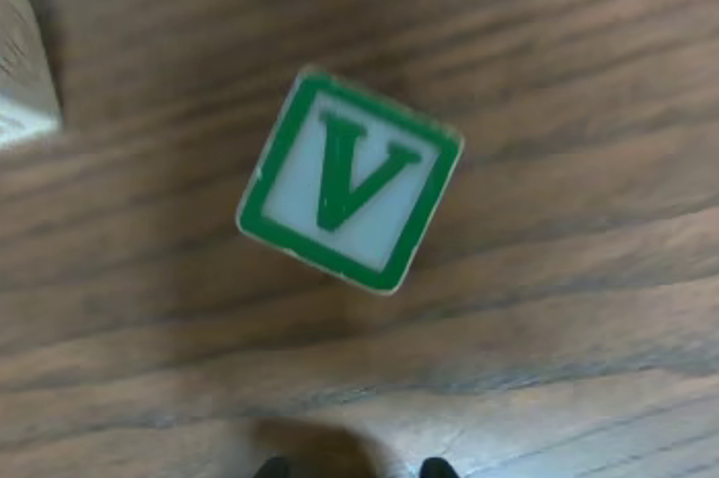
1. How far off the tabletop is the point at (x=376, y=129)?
approx. 3 centimetres
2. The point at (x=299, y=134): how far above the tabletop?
approx. 3 centimetres
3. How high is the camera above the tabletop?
approx. 14 centimetres
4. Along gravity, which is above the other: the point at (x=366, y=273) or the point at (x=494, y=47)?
the point at (x=366, y=273)
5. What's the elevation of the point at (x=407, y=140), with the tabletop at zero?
approx. 3 centimetres
